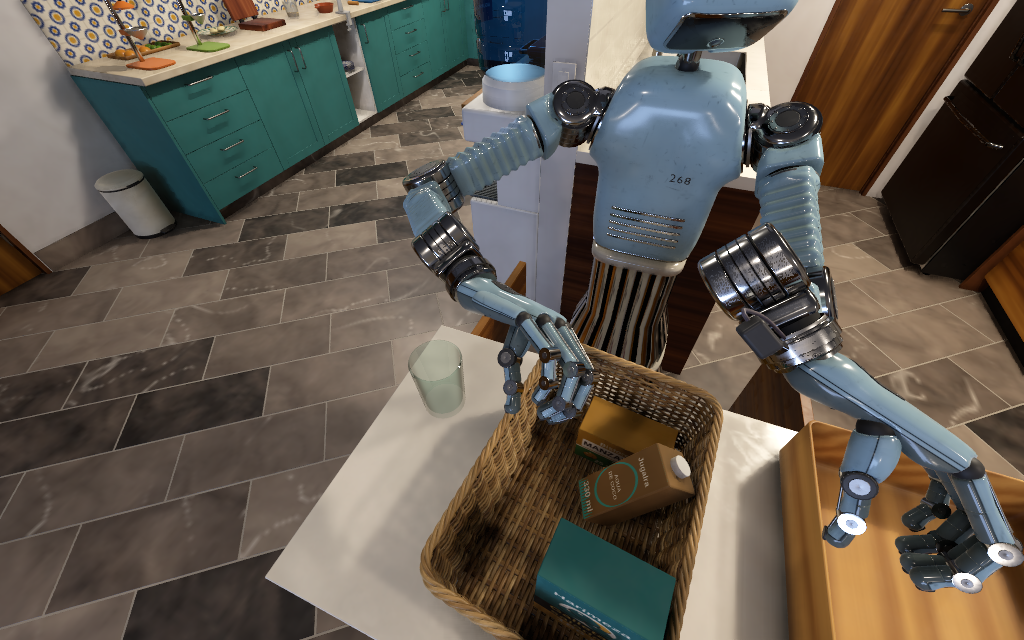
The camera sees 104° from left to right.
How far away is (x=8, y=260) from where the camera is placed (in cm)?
228.9

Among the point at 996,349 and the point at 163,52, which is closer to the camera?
the point at 996,349

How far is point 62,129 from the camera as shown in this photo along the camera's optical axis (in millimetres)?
2333

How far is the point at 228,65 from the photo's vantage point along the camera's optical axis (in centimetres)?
253.1

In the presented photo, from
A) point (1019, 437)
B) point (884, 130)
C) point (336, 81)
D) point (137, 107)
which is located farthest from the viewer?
point (336, 81)

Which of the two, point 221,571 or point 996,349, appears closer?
point 221,571

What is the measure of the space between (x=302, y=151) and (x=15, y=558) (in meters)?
2.818

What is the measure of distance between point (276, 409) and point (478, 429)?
151.4cm

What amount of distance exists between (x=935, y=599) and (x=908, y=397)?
1.789m

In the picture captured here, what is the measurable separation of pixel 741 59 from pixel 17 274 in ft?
13.809

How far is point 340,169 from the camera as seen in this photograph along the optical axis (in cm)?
331.5

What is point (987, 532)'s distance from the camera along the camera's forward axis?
0.285 meters

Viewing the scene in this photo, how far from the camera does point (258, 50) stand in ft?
8.786

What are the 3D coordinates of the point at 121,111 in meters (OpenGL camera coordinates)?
(-2.275, 1.215, -2.350)

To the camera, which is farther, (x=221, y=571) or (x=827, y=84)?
(x=827, y=84)

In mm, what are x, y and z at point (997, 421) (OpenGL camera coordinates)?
(2026, -424, -1683)

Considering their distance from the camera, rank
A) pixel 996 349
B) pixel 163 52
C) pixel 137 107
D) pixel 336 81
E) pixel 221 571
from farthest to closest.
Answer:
1. pixel 336 81
2. pixel 163 52
3. pixel 137 107
4. pixel 996 349
5. pixel 221 571

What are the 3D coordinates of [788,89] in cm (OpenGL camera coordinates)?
(183.0, 152.6, -267.0)

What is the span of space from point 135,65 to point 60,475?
2.144 m

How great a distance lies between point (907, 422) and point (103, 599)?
2.067m

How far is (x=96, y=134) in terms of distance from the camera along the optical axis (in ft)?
8.119

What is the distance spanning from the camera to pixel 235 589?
4.308 ft

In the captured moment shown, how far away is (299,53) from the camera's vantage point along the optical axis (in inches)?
116.40
